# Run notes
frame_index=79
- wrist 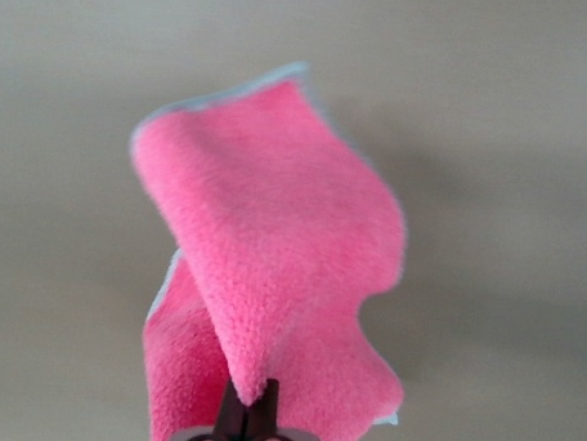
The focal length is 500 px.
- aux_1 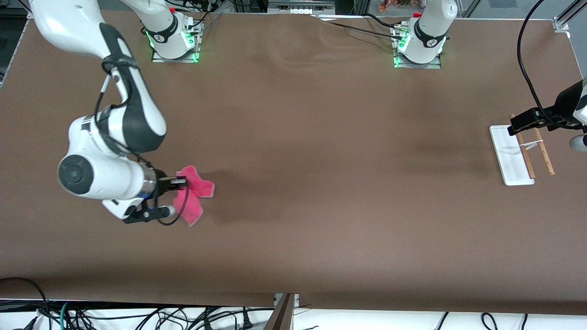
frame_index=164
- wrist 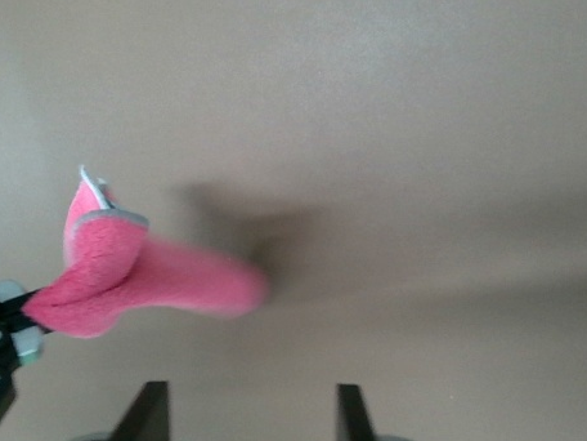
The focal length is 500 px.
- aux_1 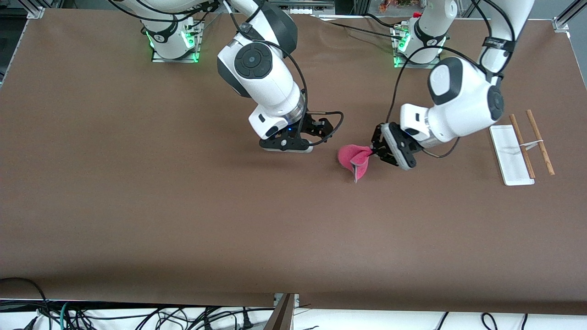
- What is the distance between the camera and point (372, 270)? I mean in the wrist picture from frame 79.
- 179 millimetres
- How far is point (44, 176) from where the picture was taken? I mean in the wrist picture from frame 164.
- 524 millimetres
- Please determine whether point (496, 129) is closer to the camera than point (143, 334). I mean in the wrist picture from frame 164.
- yes
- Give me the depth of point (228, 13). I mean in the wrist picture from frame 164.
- 421 millimetres
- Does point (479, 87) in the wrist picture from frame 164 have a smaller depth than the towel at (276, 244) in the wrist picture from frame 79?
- no
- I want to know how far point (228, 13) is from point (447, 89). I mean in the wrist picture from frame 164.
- 192 millimetres
